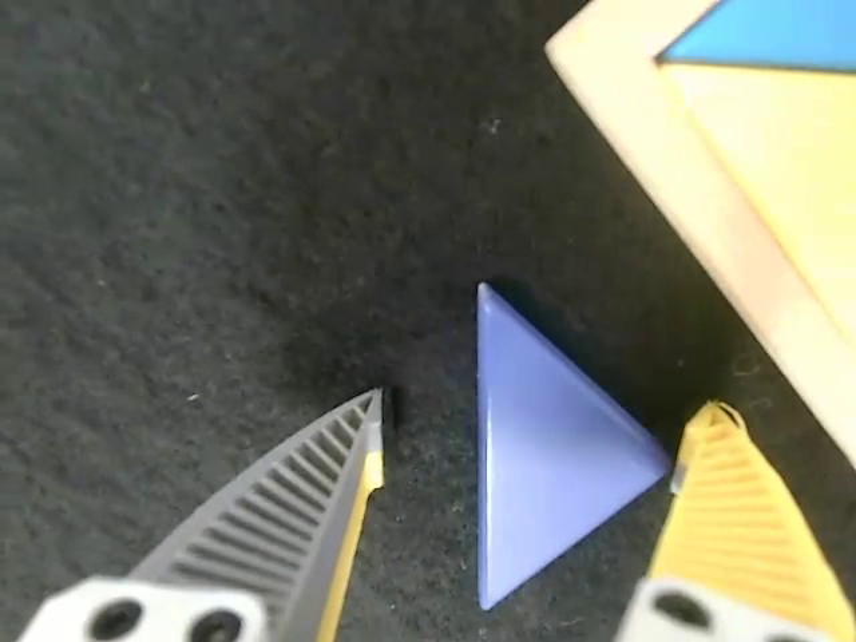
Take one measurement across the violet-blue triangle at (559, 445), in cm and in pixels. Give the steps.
Actual size ≈ 3.1 cm
Endpoints: (478, 446), (657, 445)
Size in the image = √((657 − 478)² + (446 − 445)²) = 179 px
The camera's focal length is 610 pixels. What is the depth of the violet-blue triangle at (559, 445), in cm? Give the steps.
Distance = focal length × actual size ÷ size in the image = 610 × 3.1 ÷ 179 = 10.6 cm
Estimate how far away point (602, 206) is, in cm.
9.0
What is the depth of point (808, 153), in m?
0.085
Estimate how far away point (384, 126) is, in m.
0.086
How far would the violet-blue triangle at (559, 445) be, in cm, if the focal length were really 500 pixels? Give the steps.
Distance = focal length × actual size ÷ size in the image = 500 × 3.1 ÷ 179 = 8.7 cm
